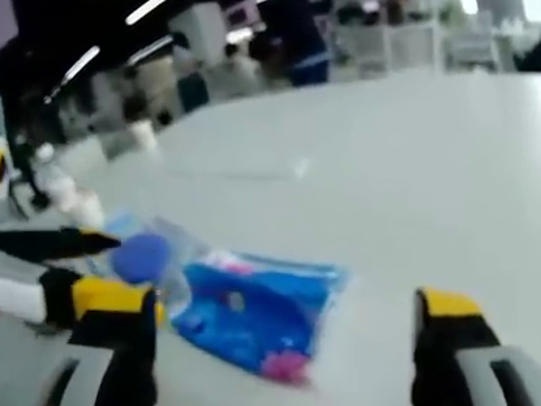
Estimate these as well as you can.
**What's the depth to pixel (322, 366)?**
Estimated at 168 millimetres.

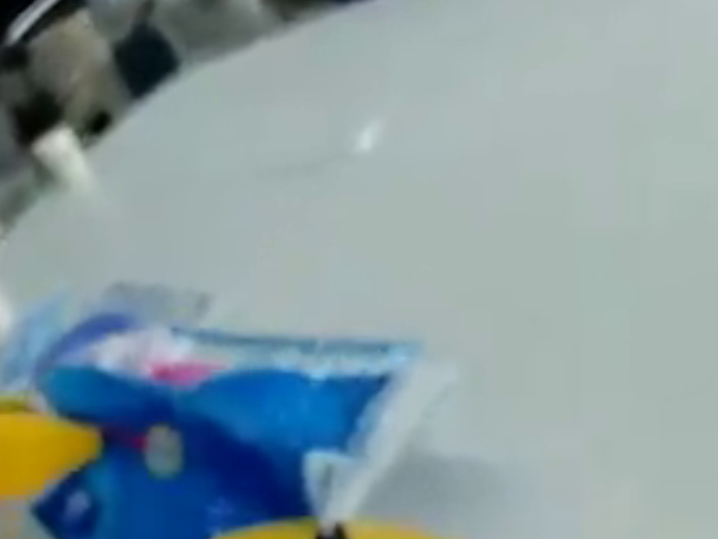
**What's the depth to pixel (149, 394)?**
Estimated at 166 millimetres.

